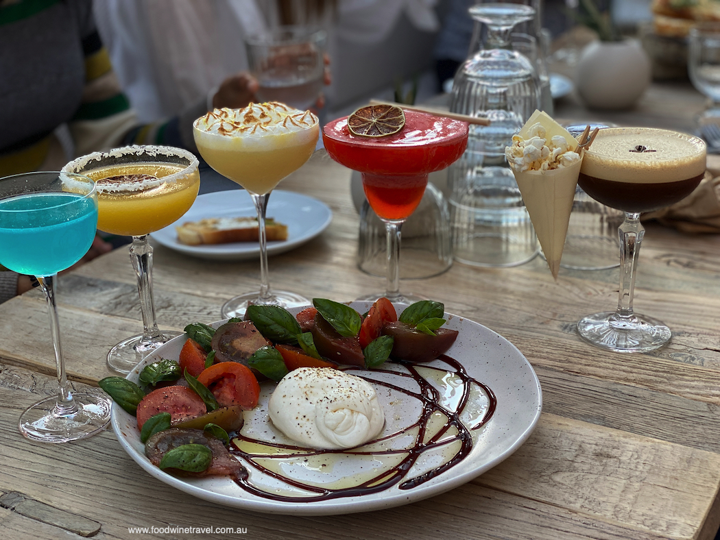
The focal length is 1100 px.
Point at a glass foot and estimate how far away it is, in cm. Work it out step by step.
Location: (623, 332)
Edge pixels: (577, 327), (670, 337)
Size in the image = √((670 − 577)² + (337 − 327)²) = 94 px
Actual size ≈ 7.1 cm
Depth = focal length × actual size / size in the image = 1100 × 7.1 / 94 = 83.1 cm
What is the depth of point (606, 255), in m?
0.968
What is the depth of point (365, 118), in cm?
82.9
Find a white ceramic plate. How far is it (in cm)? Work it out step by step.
Location: (400, 420)
Edge pixels: (160, 480), (541, 397)
Size in the image = √((541 − 160)² + (480 − 397)²) = 390 px
Actual size ≈ 24.7 cm
Depth = focal length × actual size / size in the image = 1100 × 24.7 / 390 = 69.7 cm
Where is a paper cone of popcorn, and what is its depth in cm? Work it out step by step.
Location: (546, 181)
Edge pixels: (538, 111), (556, 278)
Size in the image = √((556 − 538)² + (278 − 111)²) = 168 px
Actual size ≈ 12.1 cm
Depth = focal length × actual size / size in the image = 1100 × 12.1 / 168 = 79.2 cm
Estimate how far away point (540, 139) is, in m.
0.774
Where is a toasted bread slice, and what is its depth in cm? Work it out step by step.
Location: (227, 230)
Edge pixels: (177, 231), (286, 229)
Size in the image = √((286 − 177)² + (231 − 229)²) = 109 px
Actual size ≈ 9.8 cm
Depth = focal length × actual size / size in the image = 1100 × 9.8 / 109 = 98.9 cm
